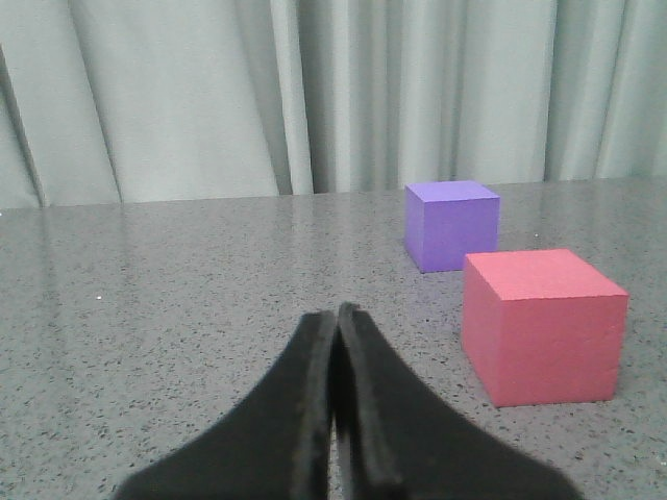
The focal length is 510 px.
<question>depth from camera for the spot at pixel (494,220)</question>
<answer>about 15.9 inches</answer>
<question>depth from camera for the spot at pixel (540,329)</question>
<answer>about 9.5 inches</answer>
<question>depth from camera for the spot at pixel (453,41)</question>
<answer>about 25.4 inches</answer>
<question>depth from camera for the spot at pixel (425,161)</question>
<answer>about 26.3 inches</answer>
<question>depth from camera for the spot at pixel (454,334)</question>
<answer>about 12.6 inches</answer>
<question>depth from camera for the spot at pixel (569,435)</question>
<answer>about 9.2 inches</answer>
